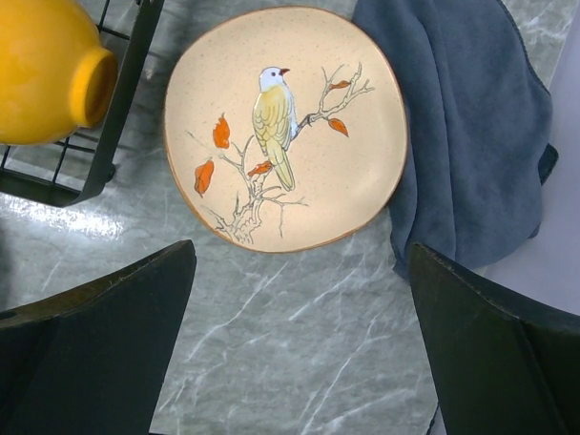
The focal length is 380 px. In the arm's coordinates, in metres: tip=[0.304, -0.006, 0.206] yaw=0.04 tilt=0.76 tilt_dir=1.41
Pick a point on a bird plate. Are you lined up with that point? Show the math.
Bird plate: pixel (284, 122)
Where the gripper would land if lowered straight down: (270, 197)
Error right in the picture ≈ 0.014 m
Error up in the picture ≈ 0.065 m
Picture right, in the arm's axes = (cos(yaw), sin(yaw)) = (cos(0.04), sin(0.04)) = (0.999, 0.040)
Picture up, in the arm's axes = (-sin(yaw), cos(yaw)) = (-0.040, 0.999)
Move = error right * picture right + error up * picture up = 0.014 * (0.999, 0.040) + 0.065 * (-0.040, 0.999) = (0.011, 0.065) m
Goal = tip + move = (0.304, -0.006) + (0.011, 0.065) = (0.315, 0.059) m
Length of the move = sqrt(0.011^2 + 0.065^2) = 0.066 m
Lined up (within 0.02 m)? 0.066 >= 0.02, so no
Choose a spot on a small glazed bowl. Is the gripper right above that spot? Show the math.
Small glazed bowl: pixel (58, 72)
Where the gripper would land if lowered straight down: (270, 197)
Error right in the picture ≈ -0.125 m
Error up in the picture ≈ 0.085 m
Picture right, in the arm's axes = (cos(yaw), sin(yaw)) = (cos(0.04), sin(0.04)) = (0.999, 0.040)
Picture up, in the arm's axes = (-sin(yaw), cos(yaw)) = (-0.040, 0.999)
Move = error right * picture right + error up * picture up = -0.125 * (0.999, 0.040) + 0.085 * (-0.040, 0.999) = (-0.128, 0.080) m
Goal = tip + move = (0.304, -0.006) + (-0.128, 0.080) = (0.176, 0.074) m
Length of the move = sqrt((-0.128)^2 + 0.080^2) = 0.151 m
Lined up (within 0.02 m)? 0.151 >= 0.02, so no
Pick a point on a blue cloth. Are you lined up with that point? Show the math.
Blue cloth: pixel (465, 200)
Where the gripper would land if lowered straight down: (270, 197)
Error right in the picture ≈ 0.182 m
Error up in the picture ≈ -0.006 m
Picture right, in the arm's axes = (cos(yaw), sin(yaw)) = (cos(0.04), sin(0.04)) = (0.999, 0.040)
Picture up, in the arm's axes = (-sin(yaw), cos(yaw)) = (-0.040, 0.999)
Move = error right * picture right + error up * picture up = 0.182 * (0.999, 0.040) + (-0.006) * (-0.040, 0.999) = (0.182, 0.001) m
Goal = tip + move = (0.304, -0.006) + (0.182, 0.001) = (0.486, -0.005) m
Length of the move = sqrt(0.182^2 + 0.001^2) = 0.182 m
Lined up (within 0.02 m)? 0.182 >= 0.02, so no
